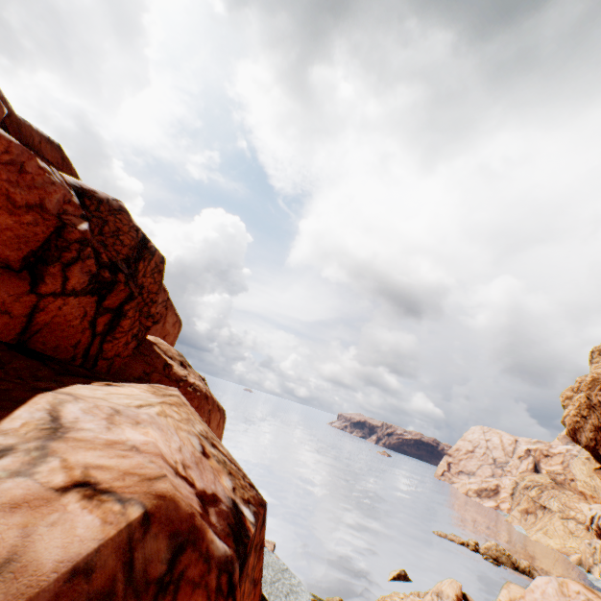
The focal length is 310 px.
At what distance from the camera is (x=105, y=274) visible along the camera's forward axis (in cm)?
1296

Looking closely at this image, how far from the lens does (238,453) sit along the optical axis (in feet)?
239

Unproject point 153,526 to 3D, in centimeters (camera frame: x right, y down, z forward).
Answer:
(-210, 322, 443)

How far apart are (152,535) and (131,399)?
417 cm

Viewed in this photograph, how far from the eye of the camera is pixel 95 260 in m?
12.7

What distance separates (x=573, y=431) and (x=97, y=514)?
206 feet

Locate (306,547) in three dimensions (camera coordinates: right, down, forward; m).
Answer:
(0.80, 30.54, 38.21)

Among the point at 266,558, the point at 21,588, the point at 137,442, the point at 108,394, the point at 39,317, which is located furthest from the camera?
the point at 266,558

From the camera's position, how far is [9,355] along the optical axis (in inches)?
331

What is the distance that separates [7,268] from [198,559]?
10.4 m

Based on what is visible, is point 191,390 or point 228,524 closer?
point 228,524

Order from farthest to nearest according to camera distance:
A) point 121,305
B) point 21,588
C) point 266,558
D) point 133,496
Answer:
1. point 266,558
2. point 121,305
3. point 133,496
4. point 21,588

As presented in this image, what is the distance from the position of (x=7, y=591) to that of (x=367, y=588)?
42.7 m

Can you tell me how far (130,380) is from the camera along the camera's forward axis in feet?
33.6

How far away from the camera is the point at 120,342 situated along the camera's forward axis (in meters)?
15.1

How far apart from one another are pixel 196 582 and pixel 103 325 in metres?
12.2

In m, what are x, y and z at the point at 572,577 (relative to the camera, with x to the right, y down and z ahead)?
(51.26, 52.14, 57.78)

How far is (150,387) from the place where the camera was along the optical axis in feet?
32.5

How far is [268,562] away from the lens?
101 ft

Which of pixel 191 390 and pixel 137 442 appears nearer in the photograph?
pixel 137 442

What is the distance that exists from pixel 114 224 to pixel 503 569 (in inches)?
2902

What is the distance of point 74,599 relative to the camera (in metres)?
3.40

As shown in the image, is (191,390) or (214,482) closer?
(214,482)
